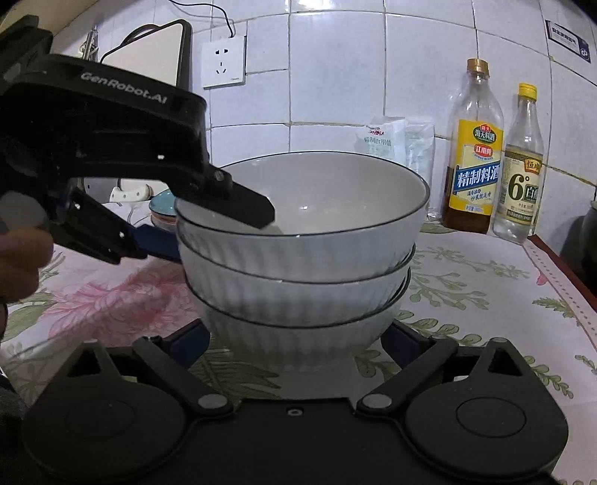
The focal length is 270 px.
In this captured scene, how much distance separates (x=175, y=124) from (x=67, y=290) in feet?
0.806

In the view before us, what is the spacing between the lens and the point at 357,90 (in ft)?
1.189

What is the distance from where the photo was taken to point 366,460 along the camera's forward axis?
40 millimetres

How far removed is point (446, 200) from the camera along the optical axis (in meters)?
0.361

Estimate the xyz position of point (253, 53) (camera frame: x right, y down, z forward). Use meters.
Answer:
(-0.068, -0.346, 0.371)

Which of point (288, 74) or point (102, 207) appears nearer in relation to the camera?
point (102, 207)

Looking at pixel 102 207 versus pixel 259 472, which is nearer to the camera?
pixel 259 472

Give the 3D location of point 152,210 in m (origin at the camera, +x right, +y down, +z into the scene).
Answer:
(-0.148, -0.050, 0.261)

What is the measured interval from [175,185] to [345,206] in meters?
0.090

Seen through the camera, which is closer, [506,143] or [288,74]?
[506,143]

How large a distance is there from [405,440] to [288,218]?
134 millimetres

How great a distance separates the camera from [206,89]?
1.378ft

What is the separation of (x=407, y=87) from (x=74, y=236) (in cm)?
44.4

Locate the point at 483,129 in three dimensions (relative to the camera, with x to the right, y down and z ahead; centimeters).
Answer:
(25.5, -17.5, 28.0)

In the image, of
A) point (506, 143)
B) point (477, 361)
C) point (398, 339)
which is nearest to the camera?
point (477, 361)

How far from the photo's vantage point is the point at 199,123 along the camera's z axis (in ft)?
0.256

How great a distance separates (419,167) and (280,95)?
0.249 m

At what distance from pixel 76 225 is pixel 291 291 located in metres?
0.136

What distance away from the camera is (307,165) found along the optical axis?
6.12 inches

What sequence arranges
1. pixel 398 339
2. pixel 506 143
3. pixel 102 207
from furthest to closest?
1. pixel 506 143
2. pixel 102 207
3. pixel 398 339

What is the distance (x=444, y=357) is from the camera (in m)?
0.073

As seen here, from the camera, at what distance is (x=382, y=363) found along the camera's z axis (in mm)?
150

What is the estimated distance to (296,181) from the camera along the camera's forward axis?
15.8 cm
